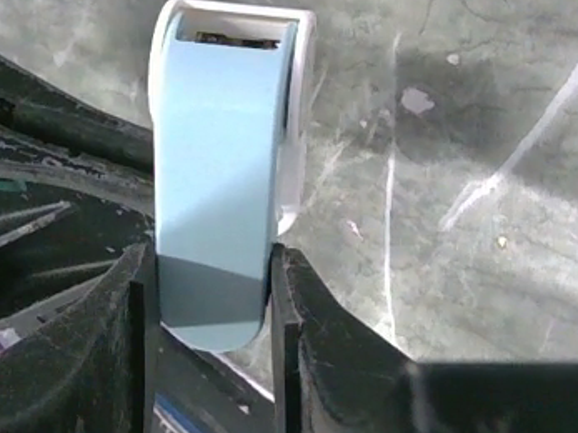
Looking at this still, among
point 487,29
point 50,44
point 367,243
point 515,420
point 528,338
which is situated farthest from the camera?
point 50,44

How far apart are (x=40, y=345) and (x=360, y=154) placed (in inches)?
4.63

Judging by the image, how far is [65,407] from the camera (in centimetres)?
6.8

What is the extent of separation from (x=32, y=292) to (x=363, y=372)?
0.131m

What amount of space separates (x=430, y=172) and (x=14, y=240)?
0.346 ft

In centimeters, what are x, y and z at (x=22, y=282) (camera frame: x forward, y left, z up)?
(18.9, 7.1, -1.7)

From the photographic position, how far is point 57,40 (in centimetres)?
28.3

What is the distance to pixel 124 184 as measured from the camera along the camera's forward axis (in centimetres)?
16.4

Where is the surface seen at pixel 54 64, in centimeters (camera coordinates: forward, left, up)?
(29.3, 9.8, 6.3)

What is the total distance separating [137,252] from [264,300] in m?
0.026

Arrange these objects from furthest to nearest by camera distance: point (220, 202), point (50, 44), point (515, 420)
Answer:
point (50, 44) → point (220, 202) → point (515, 420)

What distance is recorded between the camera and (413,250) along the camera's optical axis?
193mm

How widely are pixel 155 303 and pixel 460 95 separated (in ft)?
0.273

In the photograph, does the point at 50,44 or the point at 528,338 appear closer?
the point at 528,338

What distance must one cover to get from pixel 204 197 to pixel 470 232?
0.075 metres

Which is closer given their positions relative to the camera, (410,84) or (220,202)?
(220,202)

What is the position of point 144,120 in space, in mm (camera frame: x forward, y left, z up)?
(261, 53, 35)

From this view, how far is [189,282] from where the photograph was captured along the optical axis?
139 mm

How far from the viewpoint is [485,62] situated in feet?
0.508

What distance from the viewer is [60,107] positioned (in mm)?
171

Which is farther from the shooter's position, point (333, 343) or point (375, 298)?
point (375, 298)

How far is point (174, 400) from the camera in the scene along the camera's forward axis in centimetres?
34.2

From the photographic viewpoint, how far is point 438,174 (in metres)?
0.177
